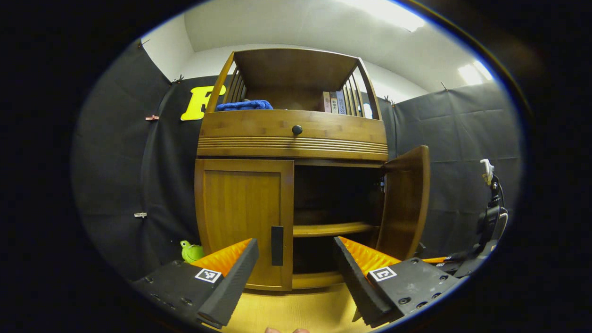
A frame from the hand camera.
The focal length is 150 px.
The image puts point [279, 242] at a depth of thirty-four centimetres.
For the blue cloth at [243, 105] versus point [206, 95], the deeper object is point [206, 95].
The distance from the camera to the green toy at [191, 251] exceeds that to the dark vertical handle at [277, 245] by eight centimetres.
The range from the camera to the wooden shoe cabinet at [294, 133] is thirty-eight centimetres.
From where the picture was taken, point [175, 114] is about seventy-three centimetres away.
